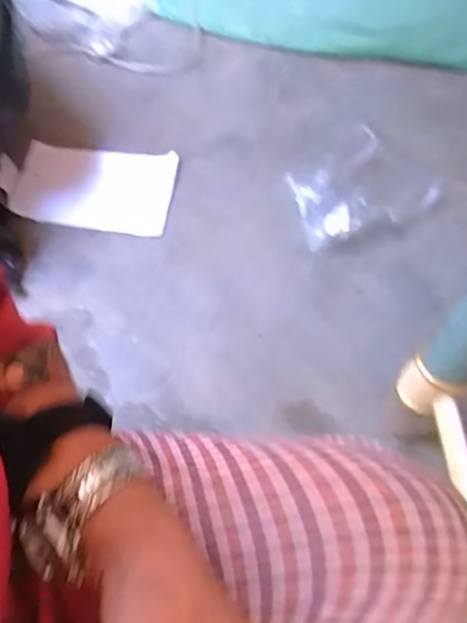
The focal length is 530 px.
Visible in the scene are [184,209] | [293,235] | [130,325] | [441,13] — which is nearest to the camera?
[130,325]

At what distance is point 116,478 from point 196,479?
2.34 inches

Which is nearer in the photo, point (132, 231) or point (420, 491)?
point (420, 491)

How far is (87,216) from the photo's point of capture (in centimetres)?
100.9

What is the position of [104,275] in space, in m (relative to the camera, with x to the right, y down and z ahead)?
(-0.222, -0.052, 0.896)

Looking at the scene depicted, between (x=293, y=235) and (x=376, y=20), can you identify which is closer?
(x=293, y=235)

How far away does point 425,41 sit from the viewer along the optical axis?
1391 mm

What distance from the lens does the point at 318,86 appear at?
4.076 ft

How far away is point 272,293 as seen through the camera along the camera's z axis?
0.911 metres

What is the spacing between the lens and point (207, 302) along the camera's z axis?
34.70 inches

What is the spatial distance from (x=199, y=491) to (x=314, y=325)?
2.144 ft

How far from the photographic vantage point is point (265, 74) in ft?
4.107

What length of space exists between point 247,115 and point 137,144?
23.0cm

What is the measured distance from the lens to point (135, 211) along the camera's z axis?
1007mm

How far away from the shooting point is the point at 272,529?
245 millimetres

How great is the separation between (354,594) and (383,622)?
1.6 centimetres

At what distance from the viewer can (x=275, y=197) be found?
104.3 cm

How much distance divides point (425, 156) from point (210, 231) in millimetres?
405

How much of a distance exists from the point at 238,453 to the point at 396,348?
26.19 inches

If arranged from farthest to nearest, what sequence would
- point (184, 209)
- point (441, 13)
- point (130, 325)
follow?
1. point (441, 13)
2. point (184, 209)
3. point (130, 325)

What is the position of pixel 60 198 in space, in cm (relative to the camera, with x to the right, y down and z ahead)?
(-33.4, -20.4, 102.5)

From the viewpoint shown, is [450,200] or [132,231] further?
[450,200]

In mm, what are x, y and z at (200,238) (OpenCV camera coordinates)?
(-71, -119, 1026)
